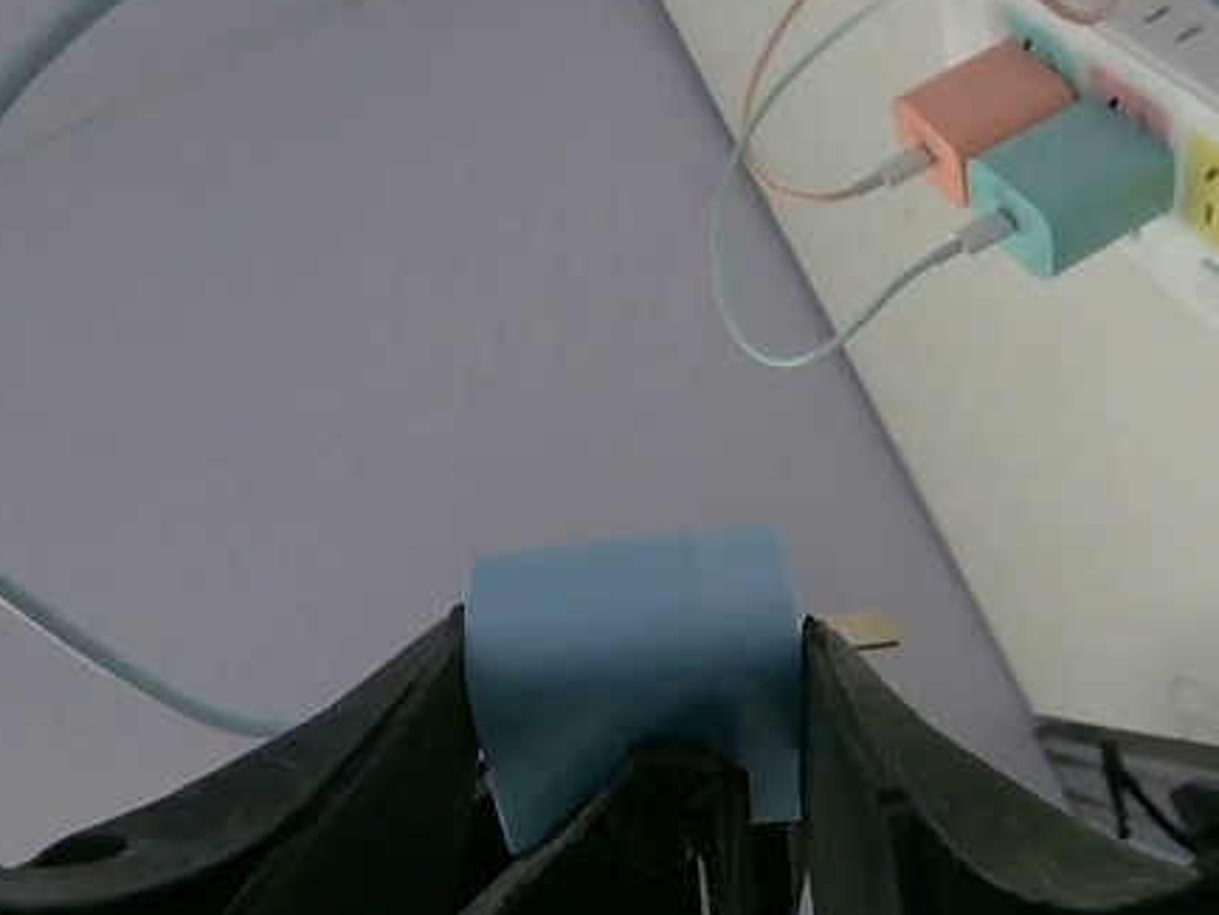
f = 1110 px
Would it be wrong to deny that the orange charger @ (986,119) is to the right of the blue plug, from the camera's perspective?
yes
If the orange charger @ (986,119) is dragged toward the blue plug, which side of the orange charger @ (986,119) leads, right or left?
left
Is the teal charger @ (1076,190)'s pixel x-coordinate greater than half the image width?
yes
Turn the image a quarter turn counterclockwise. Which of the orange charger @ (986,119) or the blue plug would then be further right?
the blue plug
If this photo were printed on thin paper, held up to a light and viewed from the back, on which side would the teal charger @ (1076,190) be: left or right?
left
